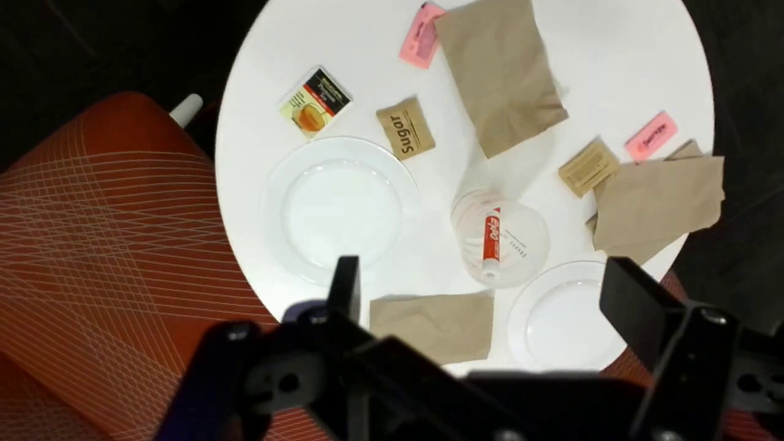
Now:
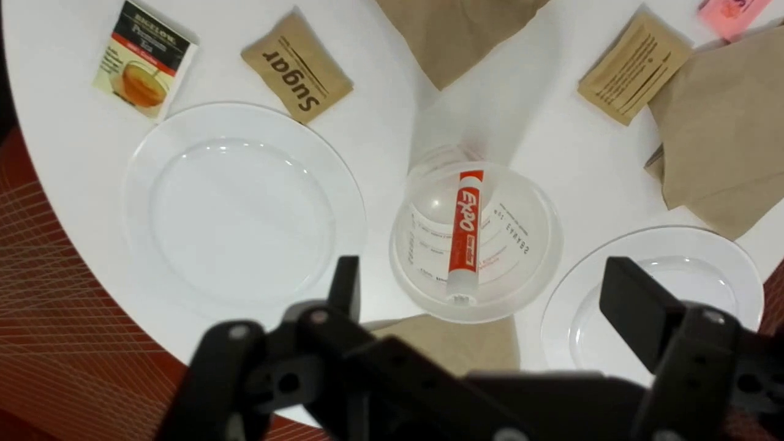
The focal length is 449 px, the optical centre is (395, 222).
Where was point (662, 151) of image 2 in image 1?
[596, 216]
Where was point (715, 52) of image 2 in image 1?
[630, 167]
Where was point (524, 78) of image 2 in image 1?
[530, 160]
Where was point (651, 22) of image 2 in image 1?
[601, 145]
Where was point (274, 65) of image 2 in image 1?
[395, 123]
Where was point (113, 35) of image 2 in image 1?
[304, 86]
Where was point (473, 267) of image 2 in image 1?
[498, 258]
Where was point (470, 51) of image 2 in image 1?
[508, 141]
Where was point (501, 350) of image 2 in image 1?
[482, 327]
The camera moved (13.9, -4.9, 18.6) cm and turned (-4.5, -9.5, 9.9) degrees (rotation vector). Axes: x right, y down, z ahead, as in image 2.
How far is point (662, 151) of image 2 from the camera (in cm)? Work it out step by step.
Same point in image 1: (596, 216)
Lens distortion: small
With the camera's turn undone = (596, 216) rotated by (4.5, 9.5, -9.9) degrees = (687, 133)
Parallax in x = 687 − 662 = 25 px
Pixels from centre = 687 − 395 = 292 px
Depth = (focal length × move right − pixels from centre × move ahead) / parallax = (449 × 13.9 − 292 × 18.6) / 25 = (6241.1 − 5431.2) / 25 = 809.9 / 25 = 32.4 cm
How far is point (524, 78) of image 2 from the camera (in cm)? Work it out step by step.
Same point in image 1: (530, 160)
Lens distortion: small
With the camera's turn undone = (530, 160) rotated by (4.5, 9.5, -9.9) degrees = (602, 87)
Parallax in x = 602 − 524 = 78 px
Pixels from centre = 602 − 395 = 207 px
Depth = (focal length × move right − pixels from centre × move ahead) / parallax = (449 × 13.9 − 207 × 18.6) / 78 = (6241.1 − 3850.2) / 78 = 2390.9 / 78 = 30.7 cm
